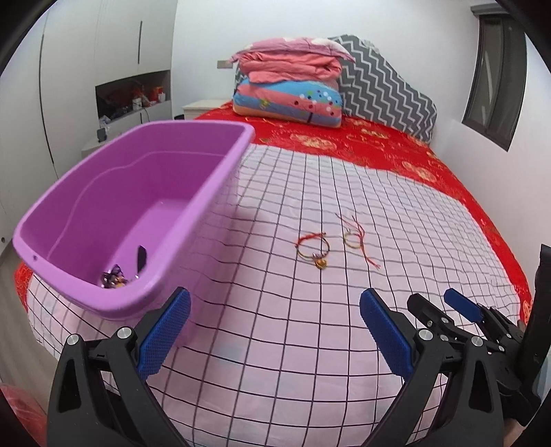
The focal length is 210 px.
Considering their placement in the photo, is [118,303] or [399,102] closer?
[118,303]

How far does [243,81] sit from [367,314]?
1.265 m

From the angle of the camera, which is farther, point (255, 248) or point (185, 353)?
point (255, 248)

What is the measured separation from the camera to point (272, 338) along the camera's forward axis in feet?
0.870

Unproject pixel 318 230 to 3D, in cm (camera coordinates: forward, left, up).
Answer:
(43.9, -8.9, -0.1)

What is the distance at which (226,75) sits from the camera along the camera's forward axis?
164.8 centimetres

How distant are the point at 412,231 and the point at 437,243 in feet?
0.294

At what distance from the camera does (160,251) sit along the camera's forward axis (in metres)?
0.119

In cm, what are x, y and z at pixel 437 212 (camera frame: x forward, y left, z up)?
(59.4, -58.1, 6.3)

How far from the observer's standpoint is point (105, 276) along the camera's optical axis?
27.3 cm

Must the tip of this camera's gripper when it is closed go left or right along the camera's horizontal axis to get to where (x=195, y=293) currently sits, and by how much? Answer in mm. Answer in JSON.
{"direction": "left", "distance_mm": 99}

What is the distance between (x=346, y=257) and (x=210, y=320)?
270mm

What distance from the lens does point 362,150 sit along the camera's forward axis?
930 millimetres

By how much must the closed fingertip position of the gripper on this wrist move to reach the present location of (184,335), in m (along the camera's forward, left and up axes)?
(0.094, 0.114, -0.098)

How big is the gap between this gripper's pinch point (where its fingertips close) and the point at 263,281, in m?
0.208

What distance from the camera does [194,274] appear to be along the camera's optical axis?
21.8cm

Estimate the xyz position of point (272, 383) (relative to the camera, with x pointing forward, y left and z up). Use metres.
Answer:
(0.217, 0.005, -0.196)

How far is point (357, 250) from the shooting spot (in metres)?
0.409

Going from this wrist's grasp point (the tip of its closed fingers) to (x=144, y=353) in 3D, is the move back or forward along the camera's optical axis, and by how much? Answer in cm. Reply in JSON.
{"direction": "back", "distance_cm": 7.3}

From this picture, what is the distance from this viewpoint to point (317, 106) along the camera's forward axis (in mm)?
993

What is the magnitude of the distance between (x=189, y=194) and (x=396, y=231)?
0.504 meters

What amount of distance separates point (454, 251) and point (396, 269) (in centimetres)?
26.2

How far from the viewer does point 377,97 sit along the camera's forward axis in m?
1.371

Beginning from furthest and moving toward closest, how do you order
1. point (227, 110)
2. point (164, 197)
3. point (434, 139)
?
1. point (434, 139)
2. point (227, 110)
3. point (164, 197)

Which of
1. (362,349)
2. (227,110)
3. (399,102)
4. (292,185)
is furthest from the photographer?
(399,102)

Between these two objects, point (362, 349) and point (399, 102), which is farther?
point (399, 102)

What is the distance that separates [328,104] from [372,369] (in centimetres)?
117.3
